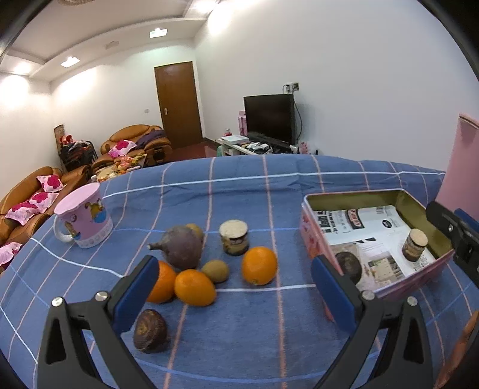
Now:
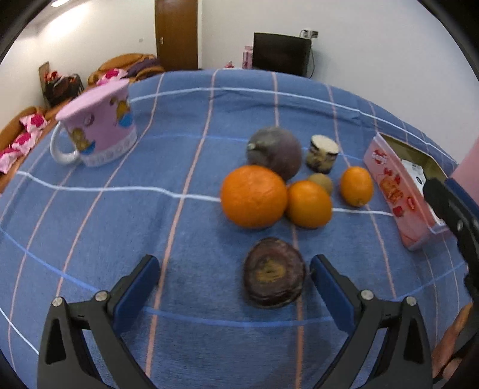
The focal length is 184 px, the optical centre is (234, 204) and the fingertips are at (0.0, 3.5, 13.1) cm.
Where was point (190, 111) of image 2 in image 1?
[147, 206]
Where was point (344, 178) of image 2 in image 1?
[244, 260]
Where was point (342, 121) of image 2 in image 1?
[276, 192]
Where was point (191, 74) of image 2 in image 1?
[150, 171]
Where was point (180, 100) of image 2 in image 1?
[141, 197]
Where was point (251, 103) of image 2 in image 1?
[190, 195]
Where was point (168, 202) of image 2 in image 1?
[114, 280]
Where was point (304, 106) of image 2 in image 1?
[234, 188]
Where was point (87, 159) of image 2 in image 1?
[78, 242]
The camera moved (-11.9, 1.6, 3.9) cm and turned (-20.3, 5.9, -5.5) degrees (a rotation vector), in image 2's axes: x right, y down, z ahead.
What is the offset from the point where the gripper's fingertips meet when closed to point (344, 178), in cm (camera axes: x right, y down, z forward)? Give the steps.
Match in image 1: (244, 260)
Lens distortion: too large to triangulate
Depth by eye ~ 15.3 cm
Right of the camera ~ 10.6 cm
Down from the camera ~ -2.5 cm
From the fingertips = (right, down, depth) - fingertips = (10.6, -2.5, 15.3) - (0.0, 3.5, 13.1) = (10.6, -6.0, 2.2) cm
Would closing now pinch that exact spot? no
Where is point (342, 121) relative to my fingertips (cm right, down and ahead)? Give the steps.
Match in image 1: (276, 192)
Lens distortion: too large to triangulate
Depth by eye ~ 22.1 cm
Right of the camera ~ 16.3 cm
Down from the camera ~ -12.6 cm
From the fingertips = (right, down, depth) - fingertips = (16.3, -12.6, 22.1) - (0.0, 3.5, 13.1) = (16.3, -16.1, 9.0) cm
Would closing now pinch that exact spot? no
